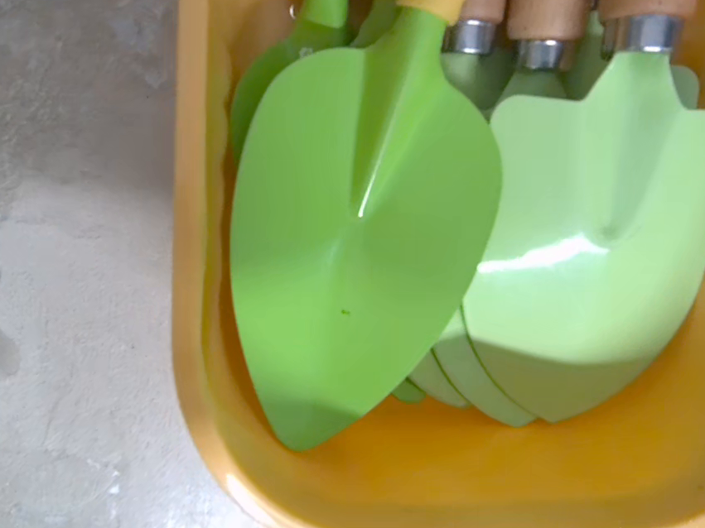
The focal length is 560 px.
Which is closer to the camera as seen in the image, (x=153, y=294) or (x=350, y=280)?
(x=350, y=280)

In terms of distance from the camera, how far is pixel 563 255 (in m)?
0.165

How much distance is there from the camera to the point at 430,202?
15.7 cm

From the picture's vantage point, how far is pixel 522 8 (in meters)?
0.164

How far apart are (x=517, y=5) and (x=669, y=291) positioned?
0.301 feet

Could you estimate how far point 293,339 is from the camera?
0.497 ft

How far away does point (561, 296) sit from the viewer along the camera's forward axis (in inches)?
6.61

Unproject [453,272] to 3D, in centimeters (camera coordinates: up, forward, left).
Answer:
(-0.2, 15.6, -2.8)

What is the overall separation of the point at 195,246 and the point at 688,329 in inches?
5.91

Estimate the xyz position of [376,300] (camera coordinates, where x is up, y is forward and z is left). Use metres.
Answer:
(-0.010, 0.155, -0.006)

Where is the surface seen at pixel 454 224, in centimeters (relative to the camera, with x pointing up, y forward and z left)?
(1.0, 15.6, -2.8)

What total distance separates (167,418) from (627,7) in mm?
175

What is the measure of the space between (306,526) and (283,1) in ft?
0.455

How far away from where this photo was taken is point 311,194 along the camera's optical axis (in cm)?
15.2

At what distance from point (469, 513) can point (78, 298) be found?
130 mm

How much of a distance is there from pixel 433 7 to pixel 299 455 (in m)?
0.115

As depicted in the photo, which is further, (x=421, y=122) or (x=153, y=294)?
(x=153, y=294)

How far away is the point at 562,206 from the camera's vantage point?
0.529 feet

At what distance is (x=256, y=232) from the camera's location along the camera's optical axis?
0.149 m

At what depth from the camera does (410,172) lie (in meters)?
0.157
